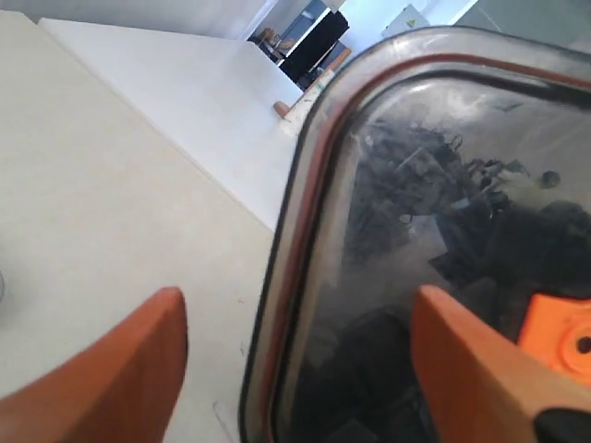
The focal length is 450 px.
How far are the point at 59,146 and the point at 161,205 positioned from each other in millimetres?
157

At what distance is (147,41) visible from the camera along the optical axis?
1175 millimetres

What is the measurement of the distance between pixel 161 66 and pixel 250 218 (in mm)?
496

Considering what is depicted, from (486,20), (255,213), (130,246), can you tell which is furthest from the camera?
(486,20)

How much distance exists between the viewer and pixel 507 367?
0.08 metres

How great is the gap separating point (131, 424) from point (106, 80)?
0.88 metres

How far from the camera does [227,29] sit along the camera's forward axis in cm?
192.3

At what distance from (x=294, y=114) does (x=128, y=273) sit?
3.370ft

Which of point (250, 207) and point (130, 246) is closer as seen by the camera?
point (130, 246)

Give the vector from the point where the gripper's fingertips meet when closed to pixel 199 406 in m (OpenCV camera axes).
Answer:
(-0.100, 0.182, 0.356)

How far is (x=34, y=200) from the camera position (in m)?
0.52

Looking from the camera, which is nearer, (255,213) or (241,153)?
(255,213)

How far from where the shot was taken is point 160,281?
567 mm

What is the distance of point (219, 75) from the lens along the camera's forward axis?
4.680 feet

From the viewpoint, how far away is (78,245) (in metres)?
0.52

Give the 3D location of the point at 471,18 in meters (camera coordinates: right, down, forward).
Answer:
(2.004, -2.062, 5.203)

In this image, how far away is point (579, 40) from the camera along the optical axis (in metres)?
5.00

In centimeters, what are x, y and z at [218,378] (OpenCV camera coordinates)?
(-8.7, 20.2, 51.9)

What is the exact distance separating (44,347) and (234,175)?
1.897 feet

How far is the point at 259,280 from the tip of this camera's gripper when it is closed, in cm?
62.0

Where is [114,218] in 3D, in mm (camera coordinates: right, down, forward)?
(-235, 23, 594)

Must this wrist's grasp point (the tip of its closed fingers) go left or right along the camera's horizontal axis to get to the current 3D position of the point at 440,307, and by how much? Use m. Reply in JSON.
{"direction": "right", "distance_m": 0.031}

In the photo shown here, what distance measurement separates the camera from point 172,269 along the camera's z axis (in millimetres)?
600

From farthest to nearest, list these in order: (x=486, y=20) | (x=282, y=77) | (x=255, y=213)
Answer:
(x=486, y=20), (x=282, y=77), (x=255, y=213)

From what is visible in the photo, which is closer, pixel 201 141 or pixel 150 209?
pixel 150 209

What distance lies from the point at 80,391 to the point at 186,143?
33.88 inches

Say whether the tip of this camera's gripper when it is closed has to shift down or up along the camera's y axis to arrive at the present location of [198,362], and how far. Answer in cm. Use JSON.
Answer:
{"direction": "down", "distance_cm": 15.0}
